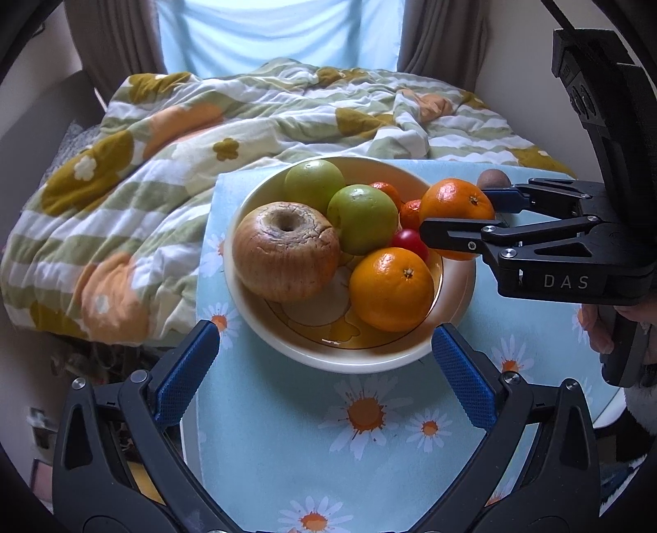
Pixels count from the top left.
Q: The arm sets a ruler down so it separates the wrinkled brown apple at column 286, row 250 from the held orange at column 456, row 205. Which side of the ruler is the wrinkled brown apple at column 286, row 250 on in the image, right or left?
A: left
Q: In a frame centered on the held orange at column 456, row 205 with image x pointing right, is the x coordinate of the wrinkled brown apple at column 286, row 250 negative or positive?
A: negative
